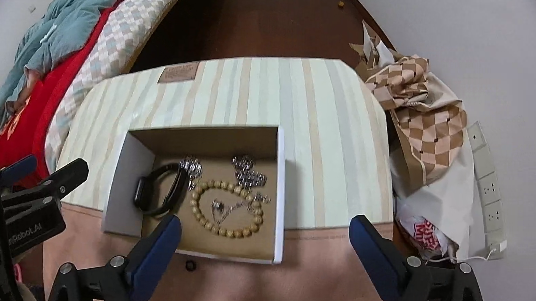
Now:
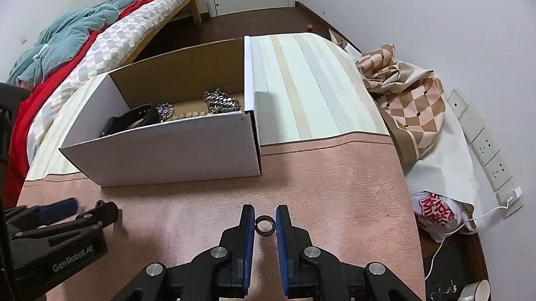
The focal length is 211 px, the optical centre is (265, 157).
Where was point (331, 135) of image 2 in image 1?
[341, 225]
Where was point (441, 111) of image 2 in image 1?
[458, 145]
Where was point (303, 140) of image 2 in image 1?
[317, 228]
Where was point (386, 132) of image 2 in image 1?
[390, 219]
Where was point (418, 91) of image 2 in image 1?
[442, 116]
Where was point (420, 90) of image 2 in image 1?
[443, 115]
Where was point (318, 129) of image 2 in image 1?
[331, 215]
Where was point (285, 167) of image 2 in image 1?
[298, 252]
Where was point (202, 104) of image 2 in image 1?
[230, 168]
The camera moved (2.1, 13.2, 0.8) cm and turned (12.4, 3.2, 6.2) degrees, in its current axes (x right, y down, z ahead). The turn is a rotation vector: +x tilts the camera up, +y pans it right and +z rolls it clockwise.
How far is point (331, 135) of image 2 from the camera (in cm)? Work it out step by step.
Match in image 1: (341, 225)
Lens distortion: too large to triangulate
Depth ≈ 19.3 cm
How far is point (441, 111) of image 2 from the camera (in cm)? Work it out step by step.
Match in image 1: (458, 145)
Lens distortion: too large to triangulate
Depth ≈ 43.2 cm
